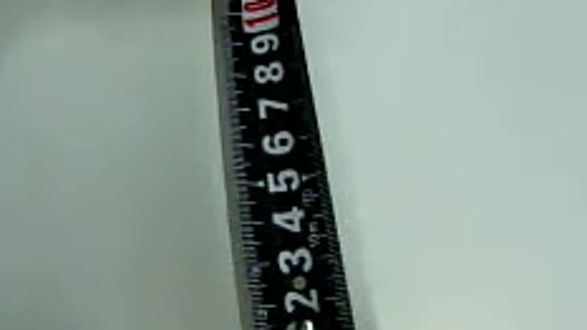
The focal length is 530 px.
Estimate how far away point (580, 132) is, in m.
0.146
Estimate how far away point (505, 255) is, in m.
0.134
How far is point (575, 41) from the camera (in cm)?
15.8
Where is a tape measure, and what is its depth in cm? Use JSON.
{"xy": [288, 245], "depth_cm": 11.5}
